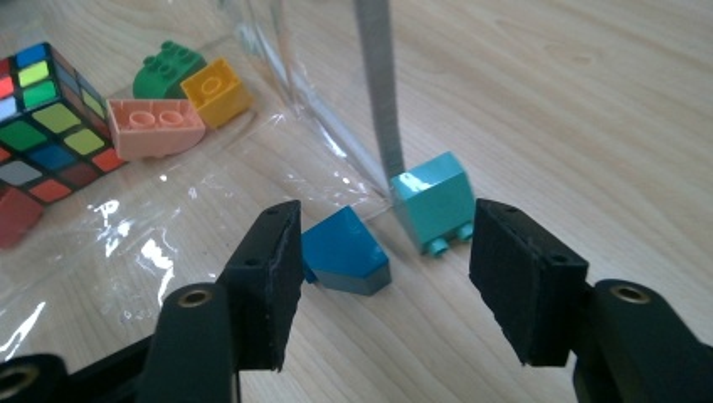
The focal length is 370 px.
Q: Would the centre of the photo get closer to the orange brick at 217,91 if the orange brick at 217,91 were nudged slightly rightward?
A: Yes.
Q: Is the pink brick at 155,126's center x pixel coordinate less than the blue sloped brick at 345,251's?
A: Yes.
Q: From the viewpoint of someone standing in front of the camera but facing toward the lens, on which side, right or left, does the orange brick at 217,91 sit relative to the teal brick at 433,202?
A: Right.
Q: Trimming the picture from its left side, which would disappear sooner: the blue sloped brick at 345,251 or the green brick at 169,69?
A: The green brick.
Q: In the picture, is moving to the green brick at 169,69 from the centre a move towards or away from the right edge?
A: Away from.
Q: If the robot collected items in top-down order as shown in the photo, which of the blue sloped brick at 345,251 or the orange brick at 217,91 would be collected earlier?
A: The orange brick.
